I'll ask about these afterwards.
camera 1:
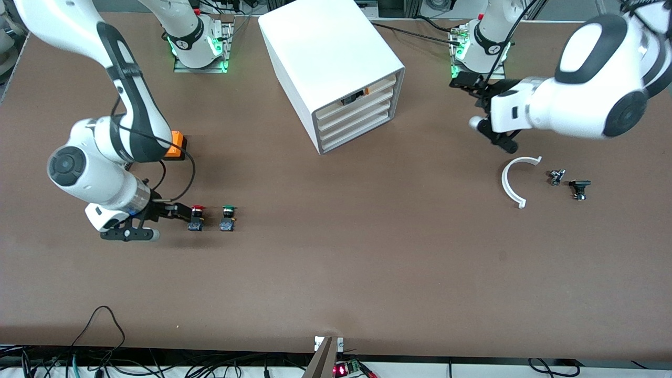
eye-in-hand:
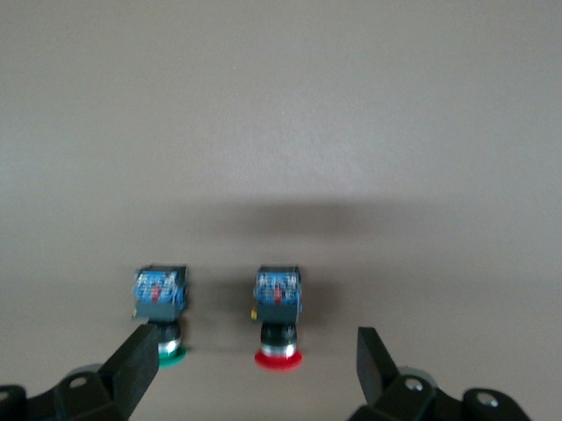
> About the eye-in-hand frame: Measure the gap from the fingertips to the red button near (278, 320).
0.105 meters
